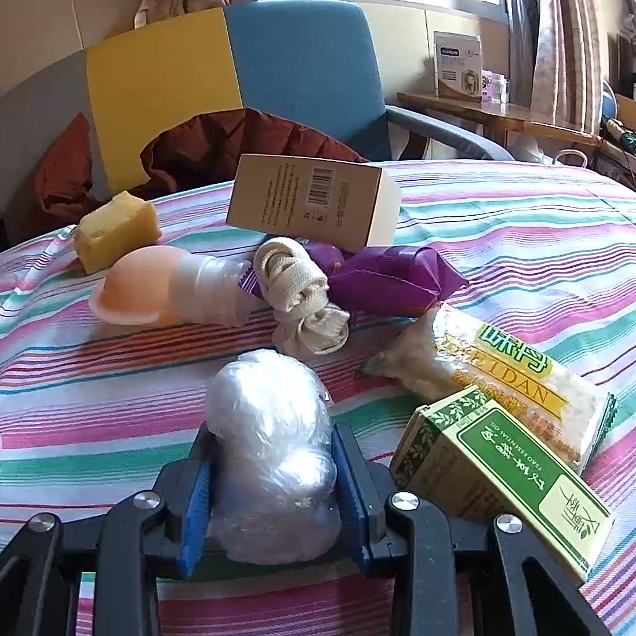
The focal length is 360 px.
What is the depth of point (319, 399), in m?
0.108
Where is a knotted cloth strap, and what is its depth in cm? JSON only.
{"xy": [306, 298], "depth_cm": 14.4}
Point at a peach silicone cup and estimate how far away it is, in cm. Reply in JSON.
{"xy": [142, 287], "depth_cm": 17.1}
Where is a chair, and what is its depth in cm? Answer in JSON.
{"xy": [218, 79], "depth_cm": 69.6}
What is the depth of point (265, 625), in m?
0.081
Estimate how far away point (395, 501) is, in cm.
7.6
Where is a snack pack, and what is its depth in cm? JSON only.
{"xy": [497, 380], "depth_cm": 11.2}
